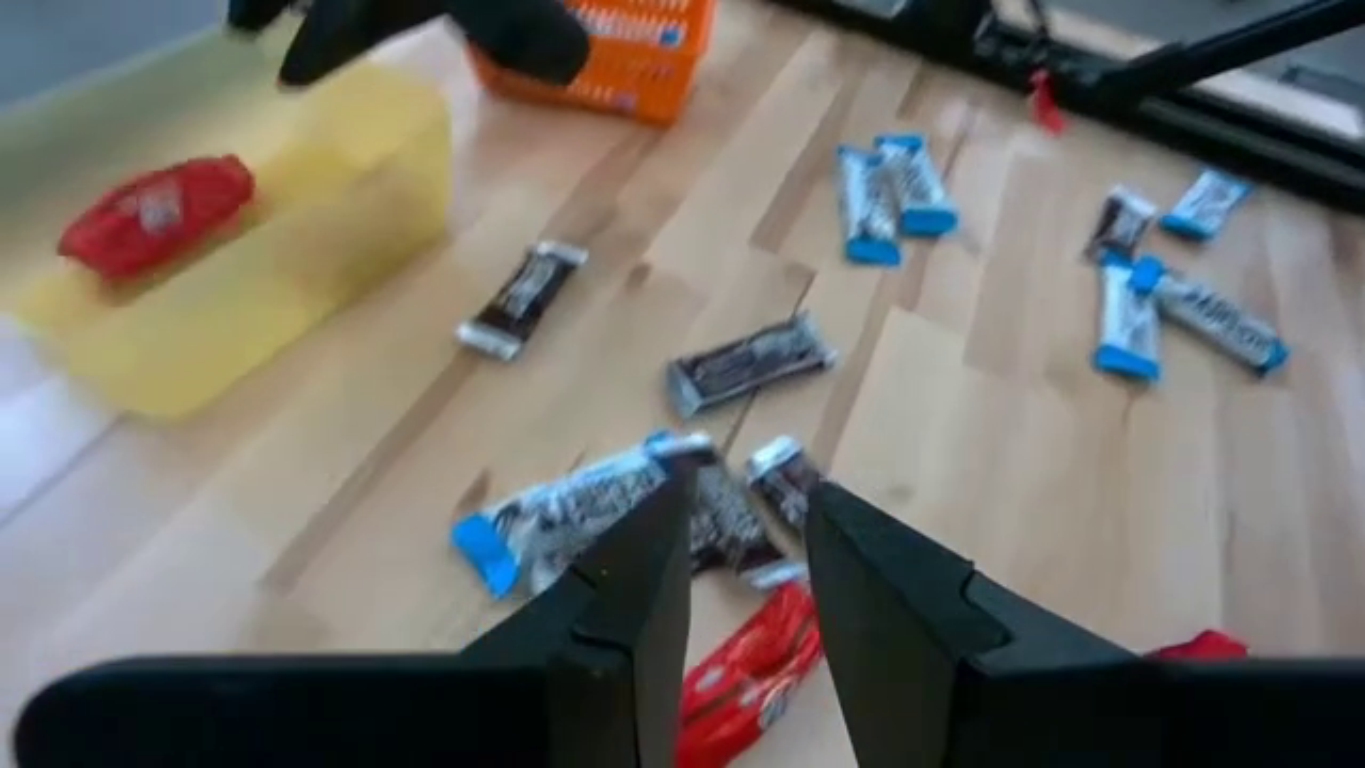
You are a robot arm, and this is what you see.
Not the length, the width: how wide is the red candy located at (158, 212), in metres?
approx. 0.041 m
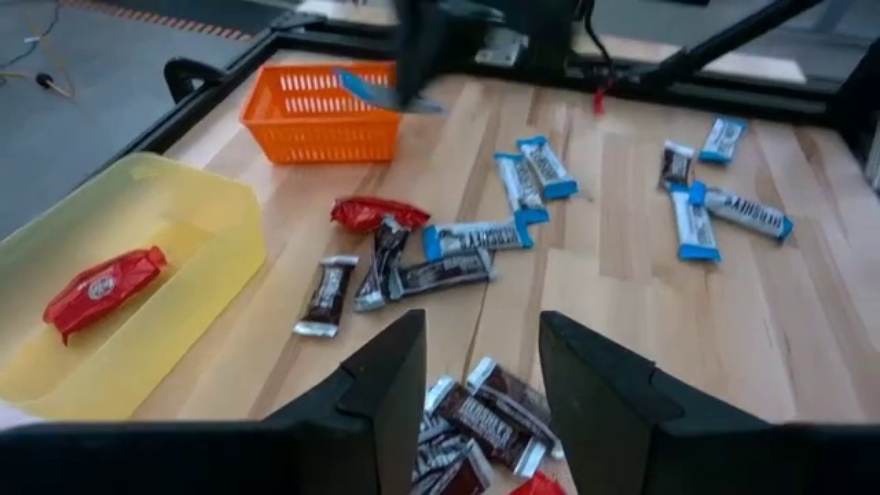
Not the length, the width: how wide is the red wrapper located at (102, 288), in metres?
approx. 0.037 m
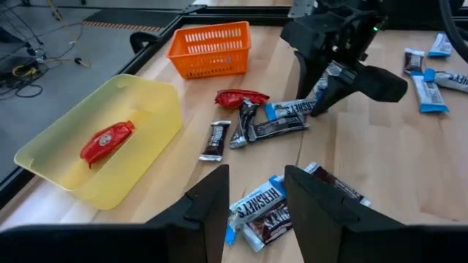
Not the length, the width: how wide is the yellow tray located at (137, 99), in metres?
approx. 0.190 m
